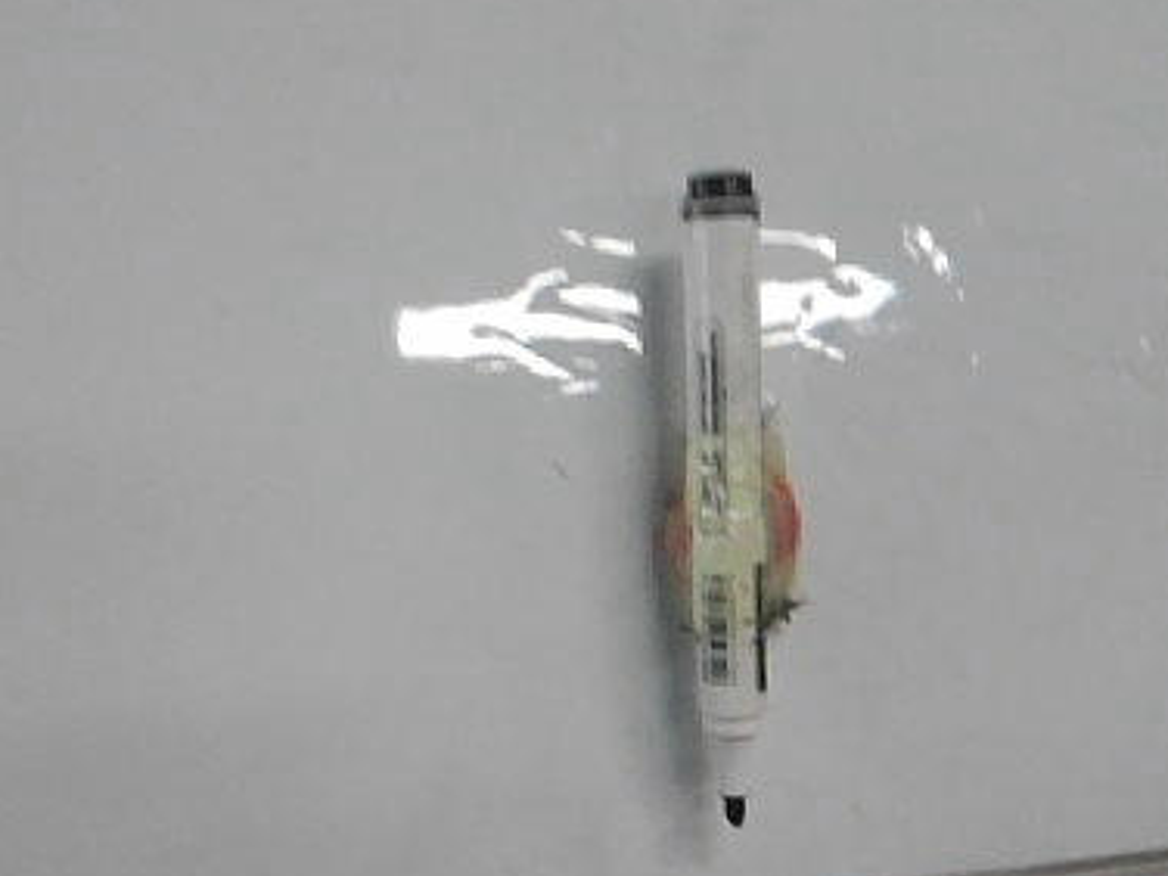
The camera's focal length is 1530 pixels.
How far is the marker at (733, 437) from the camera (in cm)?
31.9
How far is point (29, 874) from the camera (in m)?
0.318
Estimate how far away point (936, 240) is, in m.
0.332
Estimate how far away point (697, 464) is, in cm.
30.8
